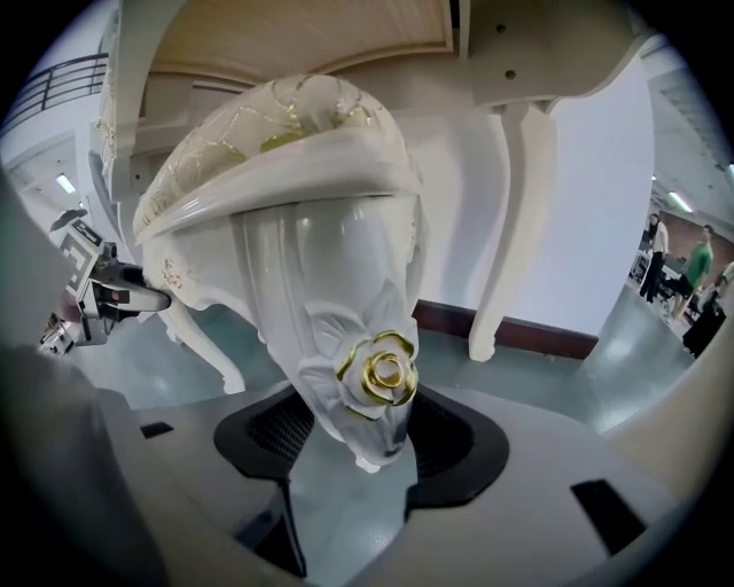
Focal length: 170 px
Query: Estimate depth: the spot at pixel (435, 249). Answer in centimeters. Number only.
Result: 40.5
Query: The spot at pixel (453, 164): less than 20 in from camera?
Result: Yes
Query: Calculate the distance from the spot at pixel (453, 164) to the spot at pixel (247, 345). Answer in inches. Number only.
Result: 29.1
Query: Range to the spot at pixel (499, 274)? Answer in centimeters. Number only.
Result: 27.4
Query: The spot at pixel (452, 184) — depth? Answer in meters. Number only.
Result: 0.312
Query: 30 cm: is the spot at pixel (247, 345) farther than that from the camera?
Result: Yes
